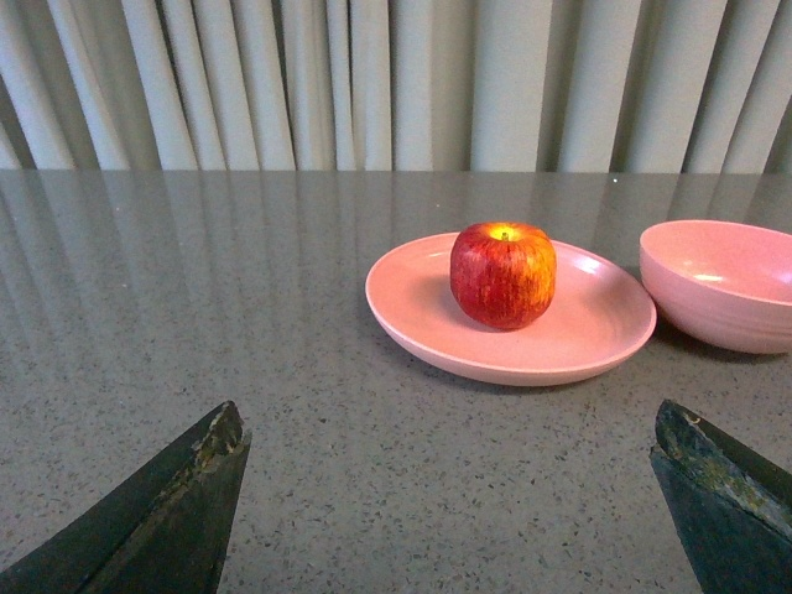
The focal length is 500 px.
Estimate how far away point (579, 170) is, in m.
0.721
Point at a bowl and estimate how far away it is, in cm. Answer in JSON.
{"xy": [725, 277], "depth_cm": 38.5}
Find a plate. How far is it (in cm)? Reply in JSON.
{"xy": [420, 311], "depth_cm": 35.3}
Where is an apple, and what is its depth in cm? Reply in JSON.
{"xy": [501, 275], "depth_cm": 29.6}
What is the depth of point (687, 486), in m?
0.088
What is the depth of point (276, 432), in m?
0.255
